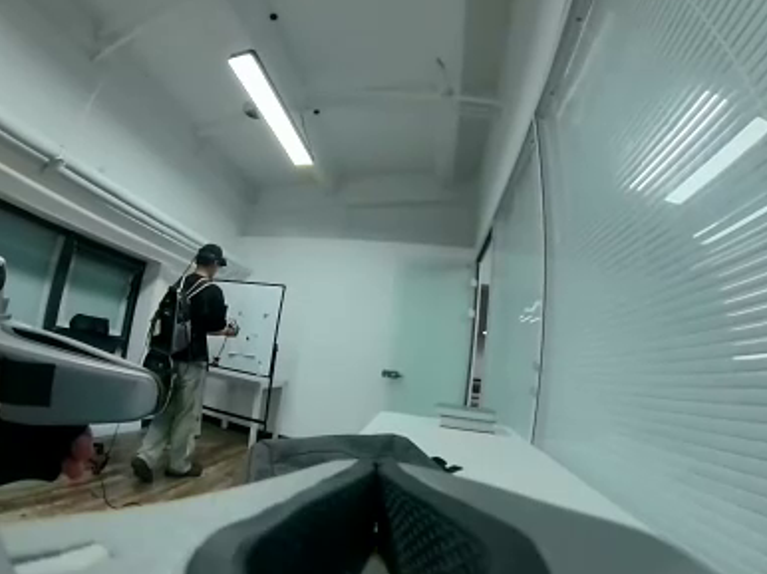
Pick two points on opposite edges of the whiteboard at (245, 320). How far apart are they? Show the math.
Actual span ≈ 90.3 cm
Edges: (239, 371), (251, 282)
Span in pixels = √((251 - 239)² + (371 - 282)²) = 90 px
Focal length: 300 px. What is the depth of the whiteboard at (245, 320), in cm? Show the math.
Distance = focal length × actual span / span in pixels = 300 × 90.3 / 90 = 301.0 cm
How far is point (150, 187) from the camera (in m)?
2.419
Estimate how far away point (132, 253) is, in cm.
258.3
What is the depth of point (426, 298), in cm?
330.7
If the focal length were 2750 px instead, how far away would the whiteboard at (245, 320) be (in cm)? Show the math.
Distance = focal length × actual span / span in pixels = 2750 × 90.3 / 90 = 2759.2 cm
